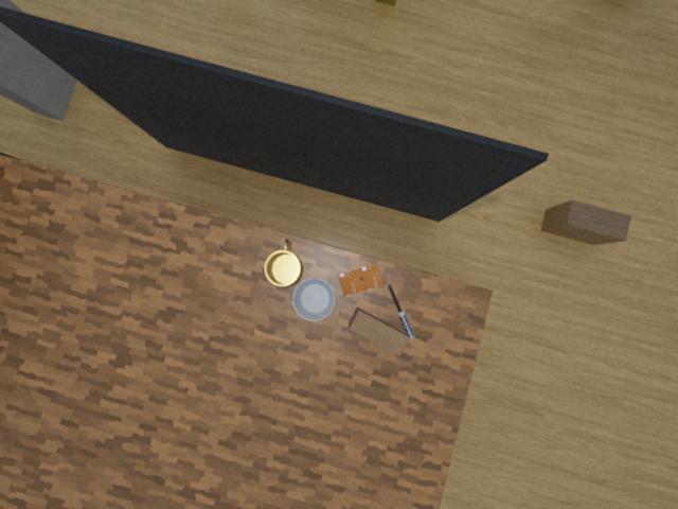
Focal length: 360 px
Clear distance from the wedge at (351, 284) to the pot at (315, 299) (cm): 3
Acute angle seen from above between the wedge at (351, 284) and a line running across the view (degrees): 16
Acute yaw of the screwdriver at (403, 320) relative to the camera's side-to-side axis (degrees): 67
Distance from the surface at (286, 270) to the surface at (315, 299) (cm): 11
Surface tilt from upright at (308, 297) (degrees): 90
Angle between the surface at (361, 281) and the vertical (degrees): 72
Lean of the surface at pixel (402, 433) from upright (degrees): 90
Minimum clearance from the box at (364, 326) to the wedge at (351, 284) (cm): 4
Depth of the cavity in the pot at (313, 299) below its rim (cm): 5
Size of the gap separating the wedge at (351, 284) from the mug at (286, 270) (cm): 10
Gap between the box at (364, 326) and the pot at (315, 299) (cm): 6
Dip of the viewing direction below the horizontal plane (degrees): 86
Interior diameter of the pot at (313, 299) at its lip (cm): 11
